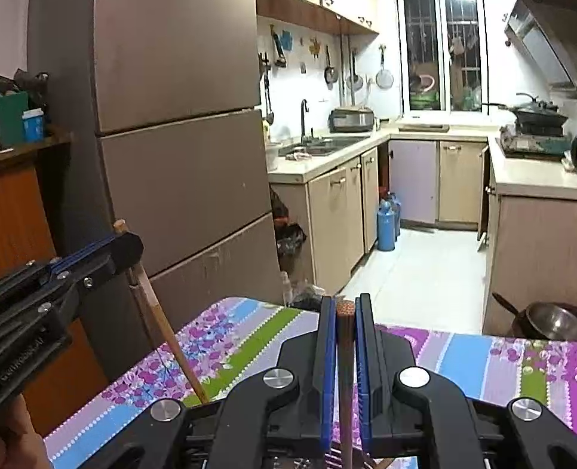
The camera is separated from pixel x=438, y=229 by 285 cm.
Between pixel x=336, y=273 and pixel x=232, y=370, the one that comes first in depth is pixel x=232, y=370.
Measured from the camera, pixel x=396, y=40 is 282 cm away.
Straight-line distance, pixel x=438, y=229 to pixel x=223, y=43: 245 cm.
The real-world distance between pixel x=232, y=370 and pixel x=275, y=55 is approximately 214 cm.
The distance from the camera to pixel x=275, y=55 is 221 cm.
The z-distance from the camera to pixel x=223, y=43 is 92 cm.
